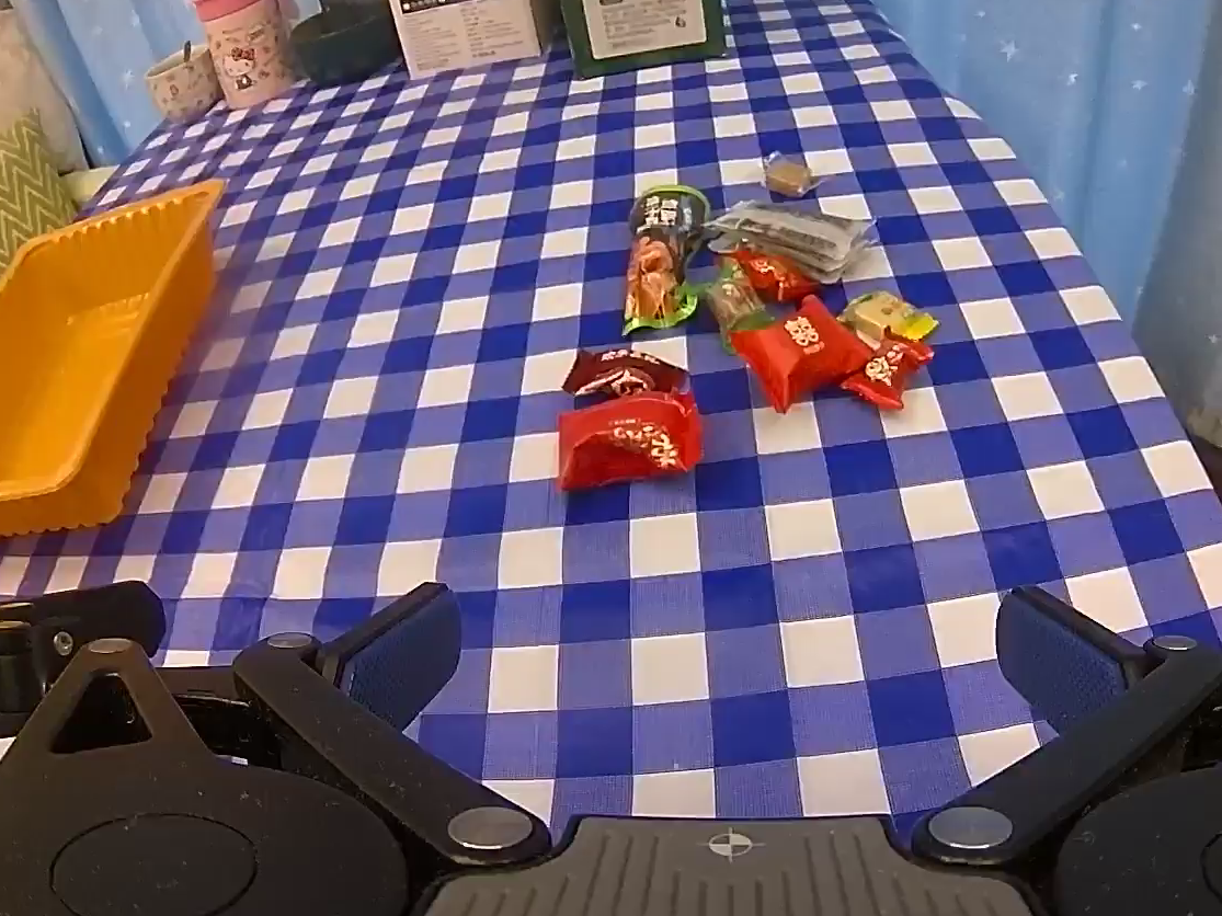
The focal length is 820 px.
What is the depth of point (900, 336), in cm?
38.2
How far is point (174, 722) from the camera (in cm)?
6.1
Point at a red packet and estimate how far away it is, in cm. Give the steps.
Pixel: (807, 352)
Edge pixels: (783, 319), (821, 386)
Size in the image = √((821 − 783)² + (386 − 319)²) = 77 px
Physical size ≈ 3.5 cm
Distance = focal length × physical size / size in the image = 820 × 3.5 / 77 = 37.3 cm
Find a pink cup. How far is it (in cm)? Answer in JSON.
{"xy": [240, 10], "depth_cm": 67.5}
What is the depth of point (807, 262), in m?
0.432
